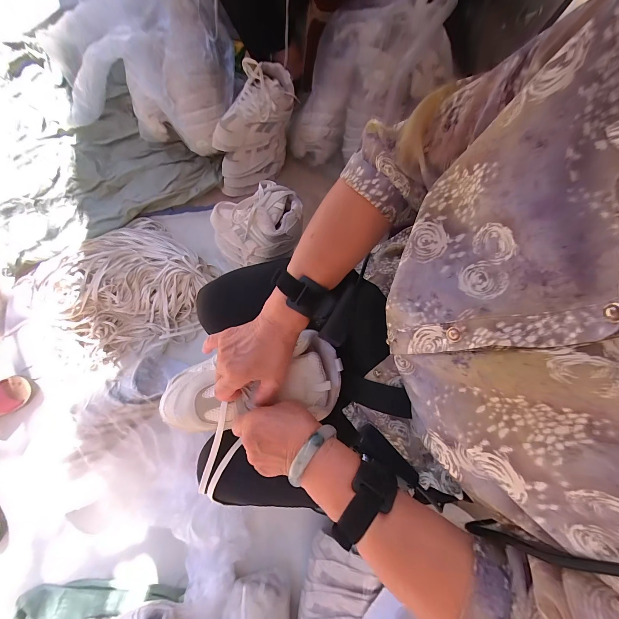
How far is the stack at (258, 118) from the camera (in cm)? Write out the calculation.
Edges: (265, 61), (238, 197)
Physical size ~ 39.0 cm
Size in the image = sqrt((265 - 238)**2 + (197 - 61)**2) = 139 px
Focal length ~ 280 px
Distance from the camera = focal length * physical size / size in the image = 280 * 39.0 / 139 = 78.6 cm
